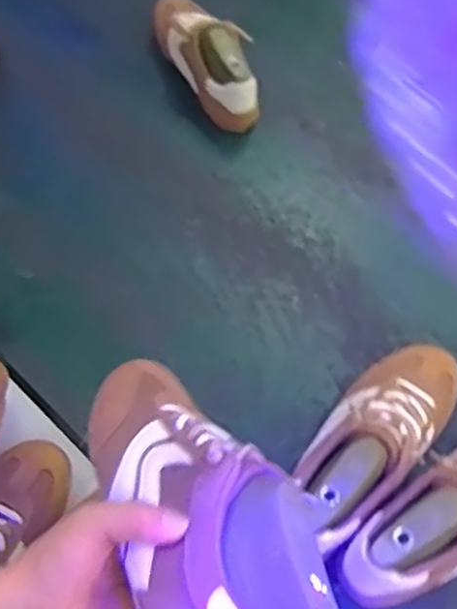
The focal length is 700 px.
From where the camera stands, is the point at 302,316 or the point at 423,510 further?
the point at 302,316

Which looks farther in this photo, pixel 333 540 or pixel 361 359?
pixel 361 359

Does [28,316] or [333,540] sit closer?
[333,540]

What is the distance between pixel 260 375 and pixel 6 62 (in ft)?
2.264

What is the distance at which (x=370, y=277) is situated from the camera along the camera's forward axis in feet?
2.847

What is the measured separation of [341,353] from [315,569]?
17.76 inches

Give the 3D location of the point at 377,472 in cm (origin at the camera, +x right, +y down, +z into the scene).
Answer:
(13.2, 15.1, 64.0)

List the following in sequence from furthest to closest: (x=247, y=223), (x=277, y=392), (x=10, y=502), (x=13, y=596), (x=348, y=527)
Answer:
(x=247, y=223) > (x=277, y=392) > (x=348, y=527) > (x=10, y=502) > (x=13, y=596)

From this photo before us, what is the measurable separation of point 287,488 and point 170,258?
49.1 centimetres

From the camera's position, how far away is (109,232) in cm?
86.2

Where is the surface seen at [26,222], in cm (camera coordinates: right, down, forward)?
(-25.2, -10.3, 86.0)

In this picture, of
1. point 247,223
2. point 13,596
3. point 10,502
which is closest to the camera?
point 13,596

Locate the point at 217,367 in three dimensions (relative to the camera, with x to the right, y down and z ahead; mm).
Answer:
(-13, 71, 787)

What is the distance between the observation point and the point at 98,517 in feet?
1.261

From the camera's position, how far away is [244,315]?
81.6 centimetres

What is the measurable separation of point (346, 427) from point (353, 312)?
19.6 centimetres

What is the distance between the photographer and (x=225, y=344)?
2.623 feet

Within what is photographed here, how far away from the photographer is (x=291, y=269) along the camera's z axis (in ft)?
2.831

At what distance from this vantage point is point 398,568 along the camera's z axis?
60.6cm

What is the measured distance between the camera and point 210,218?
35.44 inches

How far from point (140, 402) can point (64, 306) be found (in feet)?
1.264

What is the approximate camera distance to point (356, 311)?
83.5 cm

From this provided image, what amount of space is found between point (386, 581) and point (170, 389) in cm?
26.7
